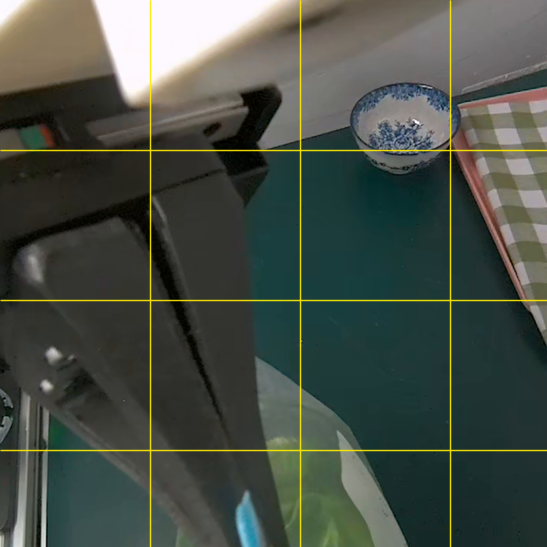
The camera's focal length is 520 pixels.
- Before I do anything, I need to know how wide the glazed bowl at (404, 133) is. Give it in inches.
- 4.8 inches
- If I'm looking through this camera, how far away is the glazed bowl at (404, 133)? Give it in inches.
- 24.8 inches
